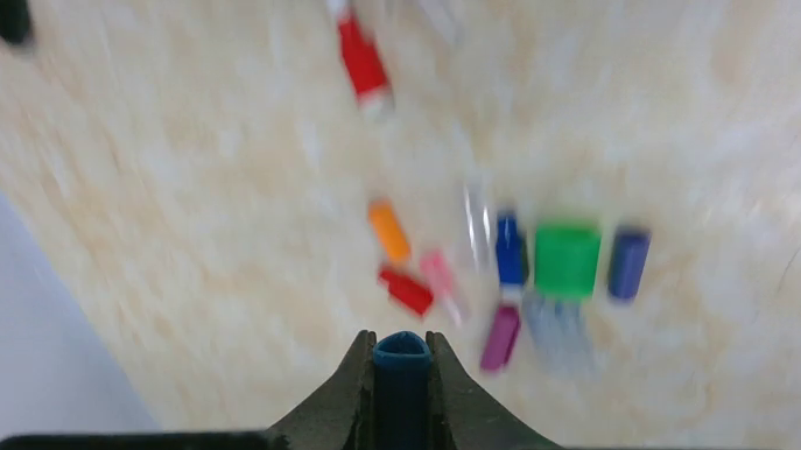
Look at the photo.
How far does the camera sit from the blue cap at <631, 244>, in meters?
0.200 meters

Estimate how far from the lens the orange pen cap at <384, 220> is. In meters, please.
0.252 meters

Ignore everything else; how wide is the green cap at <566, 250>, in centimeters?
2.6 centimeters

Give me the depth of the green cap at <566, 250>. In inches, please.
8.2 inches

